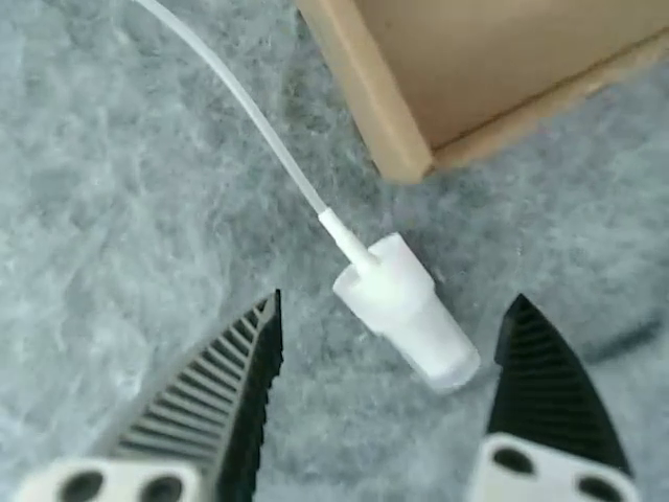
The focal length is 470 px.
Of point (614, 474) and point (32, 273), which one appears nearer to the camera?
point (614, 474)

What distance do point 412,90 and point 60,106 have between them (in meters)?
0.107

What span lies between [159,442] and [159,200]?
84 millimetres

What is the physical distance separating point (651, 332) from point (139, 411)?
5.53 inches

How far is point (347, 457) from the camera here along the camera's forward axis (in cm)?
14.8

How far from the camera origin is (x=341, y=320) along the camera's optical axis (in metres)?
0.145

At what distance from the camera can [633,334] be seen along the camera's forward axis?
141mm

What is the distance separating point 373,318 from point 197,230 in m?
0.060

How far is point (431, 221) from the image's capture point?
141 mm

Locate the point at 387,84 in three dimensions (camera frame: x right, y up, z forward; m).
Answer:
(0.010, 0.031, 0.088)

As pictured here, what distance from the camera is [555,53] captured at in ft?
0.446

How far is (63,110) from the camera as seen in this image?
14.4 centimetres

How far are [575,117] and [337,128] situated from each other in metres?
0.069

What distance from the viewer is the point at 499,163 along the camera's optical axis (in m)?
0.140

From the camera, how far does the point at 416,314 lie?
12.9 cm

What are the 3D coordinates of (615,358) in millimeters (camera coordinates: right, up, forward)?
(84, -31, 142)

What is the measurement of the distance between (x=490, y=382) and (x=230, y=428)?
0.089 metres

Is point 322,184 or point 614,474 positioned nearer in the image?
point 614,474

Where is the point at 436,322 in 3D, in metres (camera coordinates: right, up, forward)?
(0.029, -0.019, 0.132)

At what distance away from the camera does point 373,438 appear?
0.483 feet
